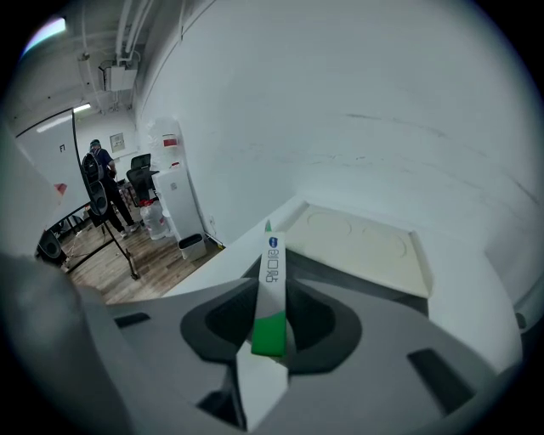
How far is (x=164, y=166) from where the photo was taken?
891 millimetres

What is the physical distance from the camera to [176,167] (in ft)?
3.163

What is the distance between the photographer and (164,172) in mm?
893

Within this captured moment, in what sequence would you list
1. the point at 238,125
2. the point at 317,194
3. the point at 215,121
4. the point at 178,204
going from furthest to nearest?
the point at 178,204
the point at 215,121
the point at 238,125
the point at 317,194

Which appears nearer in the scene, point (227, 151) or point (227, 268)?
point (227, 268)

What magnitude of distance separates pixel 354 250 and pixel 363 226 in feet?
0.219

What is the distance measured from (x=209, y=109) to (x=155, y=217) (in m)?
1.478

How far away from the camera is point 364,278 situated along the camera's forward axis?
129mm

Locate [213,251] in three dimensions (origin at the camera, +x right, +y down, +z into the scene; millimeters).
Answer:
(-620, 358, 1228)

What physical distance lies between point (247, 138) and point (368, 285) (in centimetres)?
65.7

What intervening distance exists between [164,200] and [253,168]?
0.944 metres

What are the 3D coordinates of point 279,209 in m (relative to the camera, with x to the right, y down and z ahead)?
(0.017, -0.025, 0.414)

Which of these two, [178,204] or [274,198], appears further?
[178,204]

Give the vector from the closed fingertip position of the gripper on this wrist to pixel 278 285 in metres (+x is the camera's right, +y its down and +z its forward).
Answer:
(0.011, 0.006, -0.004)

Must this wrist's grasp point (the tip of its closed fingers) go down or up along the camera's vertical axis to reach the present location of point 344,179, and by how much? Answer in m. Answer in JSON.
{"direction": "up", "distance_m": 0.177}

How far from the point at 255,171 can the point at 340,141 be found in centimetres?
39.1

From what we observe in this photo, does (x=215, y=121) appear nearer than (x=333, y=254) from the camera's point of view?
No

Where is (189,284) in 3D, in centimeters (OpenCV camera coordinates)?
(-14.9, 11.9, 18.9)

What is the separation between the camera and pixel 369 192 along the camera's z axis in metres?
0.353

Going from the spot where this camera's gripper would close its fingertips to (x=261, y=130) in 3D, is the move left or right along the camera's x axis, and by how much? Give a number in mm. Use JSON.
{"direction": "left", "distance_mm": 47}

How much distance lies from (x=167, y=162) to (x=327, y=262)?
53.61 inches

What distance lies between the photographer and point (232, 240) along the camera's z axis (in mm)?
1037

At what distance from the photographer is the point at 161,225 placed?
1362 millimetres

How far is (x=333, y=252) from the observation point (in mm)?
165

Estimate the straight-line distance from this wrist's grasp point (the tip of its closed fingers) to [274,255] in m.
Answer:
0.022

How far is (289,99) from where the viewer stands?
363 millimetres

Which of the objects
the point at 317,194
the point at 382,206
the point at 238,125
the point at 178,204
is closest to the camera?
the point at 382,206
